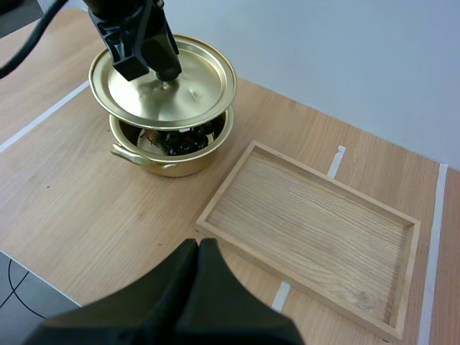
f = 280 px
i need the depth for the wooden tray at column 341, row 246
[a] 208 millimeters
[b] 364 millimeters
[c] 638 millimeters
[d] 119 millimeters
b
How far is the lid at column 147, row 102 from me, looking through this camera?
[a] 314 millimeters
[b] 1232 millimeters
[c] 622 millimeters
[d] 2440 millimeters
a
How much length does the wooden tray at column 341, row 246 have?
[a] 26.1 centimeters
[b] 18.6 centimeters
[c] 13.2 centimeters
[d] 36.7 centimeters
a
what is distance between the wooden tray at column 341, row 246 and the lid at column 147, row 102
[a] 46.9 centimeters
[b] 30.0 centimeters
b
